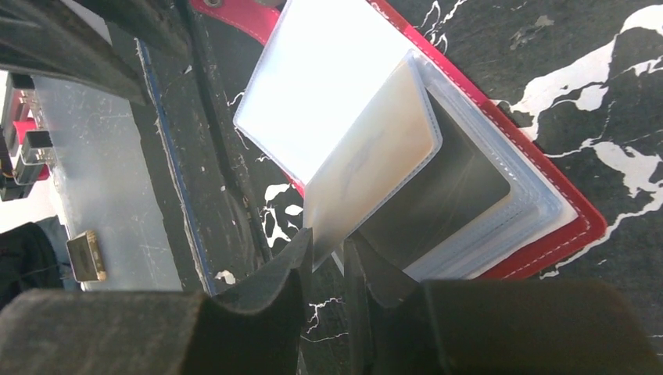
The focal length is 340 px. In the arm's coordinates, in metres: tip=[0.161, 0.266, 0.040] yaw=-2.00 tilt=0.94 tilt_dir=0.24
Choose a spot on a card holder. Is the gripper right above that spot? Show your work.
Card holder: pixel (585, 225)
Where the gripper would land: (327, 234)
Gap right in the image ≈ 0.089 m
Gap up in the image ≈ 0.015 m
Image right, in the arm's axes = (cos(yaw), sin(yaw)) = (cos(-2.00), sin(-2.00)) = (-0.416, -0.909)
Image up, in the arm's axes = (-sin(yaw), cos(yaw)) = (0.909, -0.416)
Move = gap right × image right + gap up × image up = 0.089 × (-0.416, -0.909) + 0.015 × (0.909, -0.416) = (-0.023, -0.087) m
Target = tip + move = (0.161, 0.266) + (-0.023, -0.087) = (0.138, 0.179) m
Distance to move = √((-0.023)² + (-0.087)²) = 0.090 m
Lined up (within 0.02 m)? 0.090 ≥ 0.02, so no
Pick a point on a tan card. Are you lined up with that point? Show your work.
Tan card: pixel (375, 172)
Where the gripper would land: (327, 234)
Gap right in the image ≈ 0.028 m
Gap up in the image ≈ 0.032 m
Image right, in the arm's axes = (cos(yaw), sin(yaw)) = (cos(-2.00), sin(-2.00)) = (-0.416, -0.909)
Image up, in the arm's axes = (-sin(yaw), cos(yaw)) = (0.909, -0.416)
Move = gap right × image right + gap up × image up = 0.028 × (-0.416, -0.909) + 0.032 × (0.909, -0.416) = (0.017, -0.039) m
Target = tip + move = (0.161, 0.266) + (0.017, -0.039) = (0.178, 0.227) m
Distance to move = √(0.017² + (-0.039)²) = 0.043 m
Lined up (within 0.02 m)? 0.043 ≥ 0.02, so no
